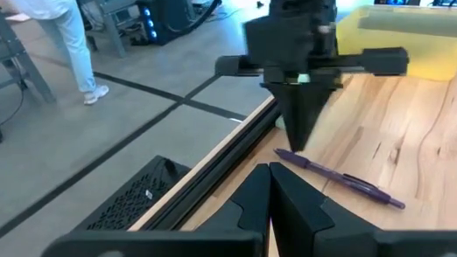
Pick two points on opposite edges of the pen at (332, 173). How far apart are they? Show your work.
Actual size ~ 13.7 cm
Edge pixels: (276, 149), (405, 206)
Apparent size = sqrt((405 - 276)**2 + (206 - 149)**2) = 141 px
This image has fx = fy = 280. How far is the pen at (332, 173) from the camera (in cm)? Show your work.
Distance = focal length * actual size / apparent size = 280 * 13.7 / 141 = 27.2 cm
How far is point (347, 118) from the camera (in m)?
0.367
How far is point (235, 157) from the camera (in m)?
0.319
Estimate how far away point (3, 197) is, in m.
1.566
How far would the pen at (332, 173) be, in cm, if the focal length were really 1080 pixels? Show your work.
Distance = focal length * actual size / apparent size = 1080 * 13.7 / 141 = 104.9 cm
